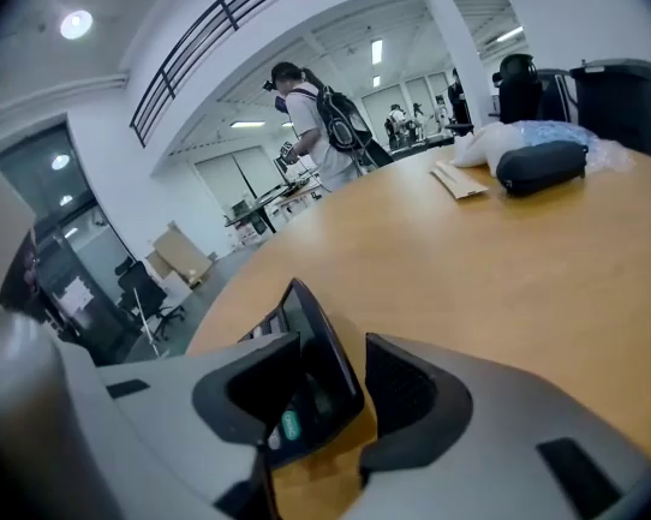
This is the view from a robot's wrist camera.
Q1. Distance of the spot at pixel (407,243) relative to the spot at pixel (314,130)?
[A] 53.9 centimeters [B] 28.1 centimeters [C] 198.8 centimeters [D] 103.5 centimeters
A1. [D]

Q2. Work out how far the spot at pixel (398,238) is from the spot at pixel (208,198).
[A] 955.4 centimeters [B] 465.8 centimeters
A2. [B]

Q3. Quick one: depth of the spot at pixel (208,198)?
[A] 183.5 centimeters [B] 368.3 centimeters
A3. [B]

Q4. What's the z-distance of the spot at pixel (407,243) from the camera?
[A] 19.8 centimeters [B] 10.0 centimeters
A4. [A]

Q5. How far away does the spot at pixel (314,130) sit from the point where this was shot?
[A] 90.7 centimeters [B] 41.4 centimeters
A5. [A]

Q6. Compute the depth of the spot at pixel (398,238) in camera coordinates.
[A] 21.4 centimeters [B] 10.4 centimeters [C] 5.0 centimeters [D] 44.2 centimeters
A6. [A]

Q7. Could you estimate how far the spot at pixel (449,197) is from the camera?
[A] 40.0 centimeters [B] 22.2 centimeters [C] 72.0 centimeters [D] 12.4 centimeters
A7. [B]

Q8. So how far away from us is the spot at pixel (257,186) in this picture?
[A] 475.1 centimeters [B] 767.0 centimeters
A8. [A]

